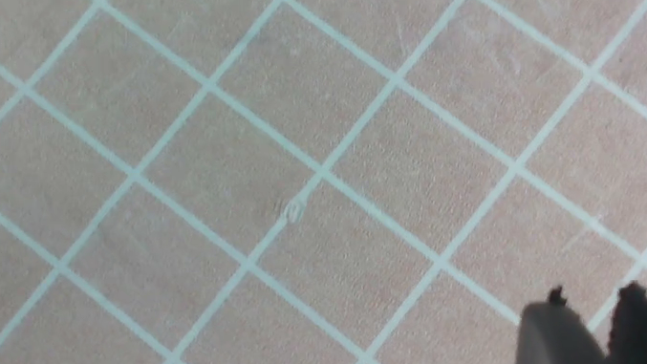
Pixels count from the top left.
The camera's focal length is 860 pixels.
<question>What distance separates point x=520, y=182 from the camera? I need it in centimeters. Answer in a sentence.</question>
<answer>Point x=520, y=182 lies at roughly 29.3 centimeters from the camera.</answer>
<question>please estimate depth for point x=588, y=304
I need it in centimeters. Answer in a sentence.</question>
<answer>The estimated depth of point x=588, y=304 from the camera is 28.9 centimeters.</answer>
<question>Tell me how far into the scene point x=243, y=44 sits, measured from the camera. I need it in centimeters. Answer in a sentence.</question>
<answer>The distance from the camera to point x=243, y=44 is 29.6 centimeters.</answer>
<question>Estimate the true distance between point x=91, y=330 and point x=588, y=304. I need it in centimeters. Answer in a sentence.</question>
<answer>The Euclidean distance from point x=91, y=330 to point x=588, y=304 measures 16.2 centimeters.</answer>
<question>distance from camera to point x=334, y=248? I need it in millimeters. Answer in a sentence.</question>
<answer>In this image, the depth of point x=334, y=248 is roughly 289 millimeters.</answer>
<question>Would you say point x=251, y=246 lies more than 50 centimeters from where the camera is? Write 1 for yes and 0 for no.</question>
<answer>0</answer>
